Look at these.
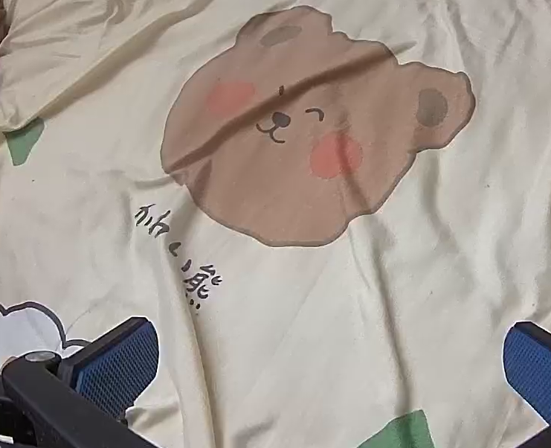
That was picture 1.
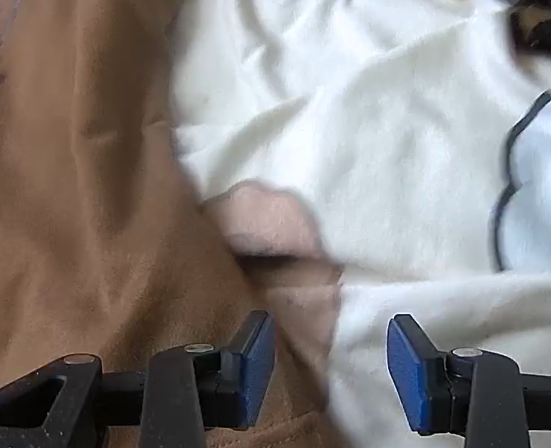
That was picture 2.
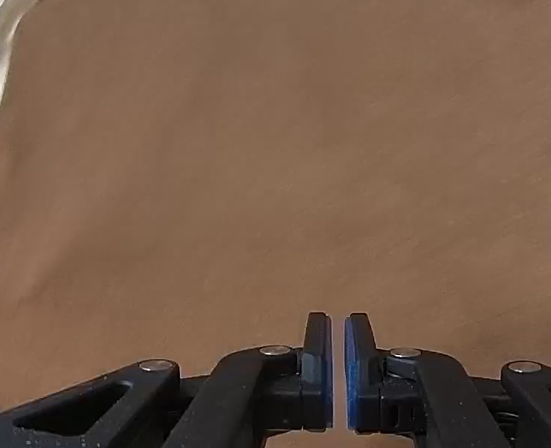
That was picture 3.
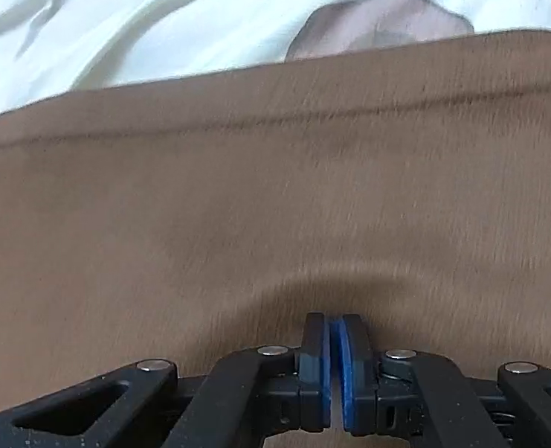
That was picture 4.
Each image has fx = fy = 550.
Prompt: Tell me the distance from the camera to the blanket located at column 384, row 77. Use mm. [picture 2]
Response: 217 mm

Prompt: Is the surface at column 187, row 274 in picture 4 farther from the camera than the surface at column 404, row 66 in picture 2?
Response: No

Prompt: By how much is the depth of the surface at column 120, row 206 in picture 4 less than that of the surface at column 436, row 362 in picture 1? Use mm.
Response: 66 mm

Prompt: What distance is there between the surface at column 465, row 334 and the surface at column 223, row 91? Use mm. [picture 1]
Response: 253 mm

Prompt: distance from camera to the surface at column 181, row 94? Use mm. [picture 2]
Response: 272 mm

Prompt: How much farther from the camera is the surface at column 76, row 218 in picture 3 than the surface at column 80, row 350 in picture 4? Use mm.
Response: 122 mm

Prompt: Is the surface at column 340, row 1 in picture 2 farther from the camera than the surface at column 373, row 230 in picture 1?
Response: No

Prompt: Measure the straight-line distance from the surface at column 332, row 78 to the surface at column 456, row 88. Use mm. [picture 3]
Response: 59 mm

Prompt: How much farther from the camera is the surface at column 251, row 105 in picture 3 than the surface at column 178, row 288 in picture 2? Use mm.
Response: 49 mm

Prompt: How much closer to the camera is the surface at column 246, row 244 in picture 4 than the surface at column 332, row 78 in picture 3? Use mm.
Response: 67 mm

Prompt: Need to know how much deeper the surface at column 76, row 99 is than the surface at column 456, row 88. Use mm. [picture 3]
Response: 111 mm

